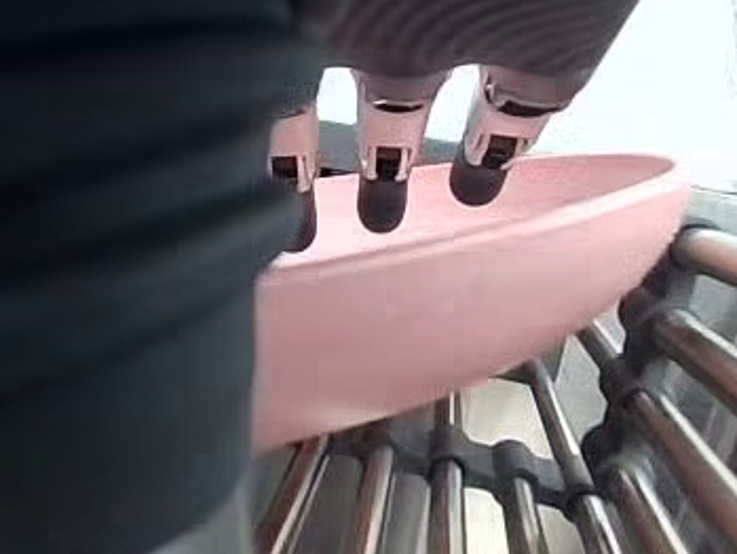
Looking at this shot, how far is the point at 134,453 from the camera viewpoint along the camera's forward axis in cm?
6.1

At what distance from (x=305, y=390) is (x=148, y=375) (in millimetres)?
29

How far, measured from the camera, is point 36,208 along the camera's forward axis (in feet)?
0.161

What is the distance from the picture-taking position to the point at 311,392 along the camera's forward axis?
0.085 meters

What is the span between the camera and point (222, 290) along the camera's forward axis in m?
0.061

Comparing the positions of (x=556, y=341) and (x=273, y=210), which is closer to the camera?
(x=273, y=210)

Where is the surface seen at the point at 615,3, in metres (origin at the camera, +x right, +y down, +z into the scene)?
(0.034, -0.038, 0.090)

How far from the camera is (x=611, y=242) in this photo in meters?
0.103

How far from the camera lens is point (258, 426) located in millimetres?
84

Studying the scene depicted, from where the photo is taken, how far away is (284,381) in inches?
3.23

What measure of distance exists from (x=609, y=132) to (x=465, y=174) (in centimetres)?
28.3

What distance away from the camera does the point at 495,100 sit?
0.117 meters

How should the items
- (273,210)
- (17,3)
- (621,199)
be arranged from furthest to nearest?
(621,199), (273,210), (17,3)

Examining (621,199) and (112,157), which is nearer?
(112,157)

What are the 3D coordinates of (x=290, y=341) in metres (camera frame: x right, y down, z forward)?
(-0.010, 0.008, 0.079)

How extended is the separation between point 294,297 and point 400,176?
0.234 feet

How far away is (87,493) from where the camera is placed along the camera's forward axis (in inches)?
2.38

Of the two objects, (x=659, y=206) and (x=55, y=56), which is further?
(x=659, y=206)

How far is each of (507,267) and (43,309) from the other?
0.062m

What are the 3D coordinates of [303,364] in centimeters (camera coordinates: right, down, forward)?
(-0.8, 1.1, 8.2)

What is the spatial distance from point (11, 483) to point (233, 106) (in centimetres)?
4.1

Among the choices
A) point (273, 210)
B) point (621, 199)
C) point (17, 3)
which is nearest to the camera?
point (17, 3)
